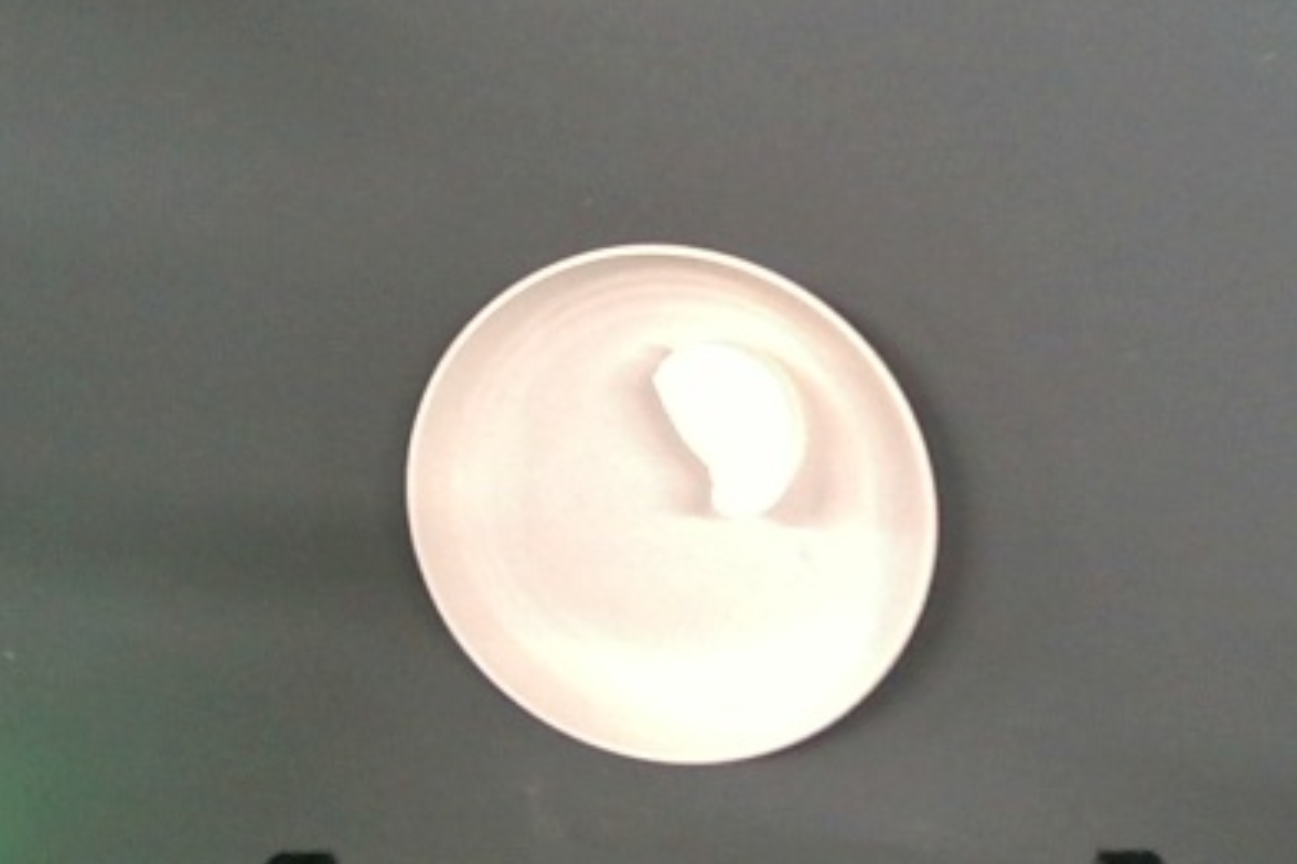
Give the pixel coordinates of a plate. [580, 607]
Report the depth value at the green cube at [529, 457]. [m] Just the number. not in this picture
